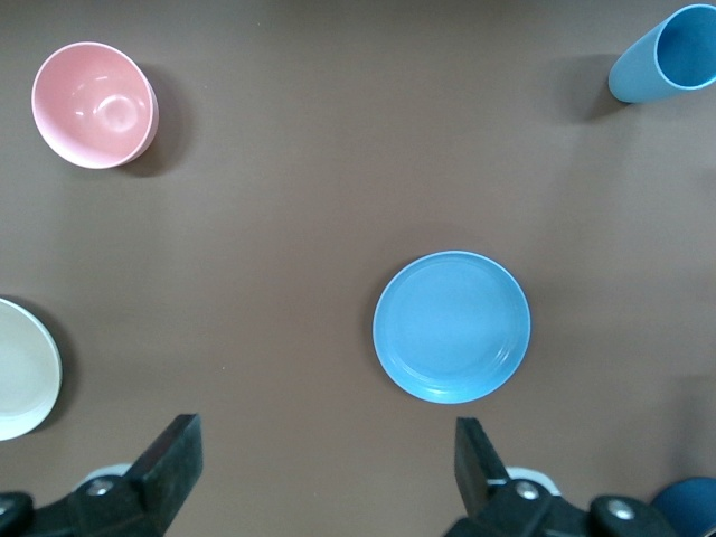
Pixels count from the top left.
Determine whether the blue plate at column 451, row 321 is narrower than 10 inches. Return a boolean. True
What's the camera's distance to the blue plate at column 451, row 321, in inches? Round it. Roughly 22 inches from the viewpoint.
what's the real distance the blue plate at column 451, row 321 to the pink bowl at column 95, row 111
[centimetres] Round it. Estimated: 51 centimetres.
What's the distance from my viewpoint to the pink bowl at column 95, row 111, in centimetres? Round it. That's 52 centimetres.
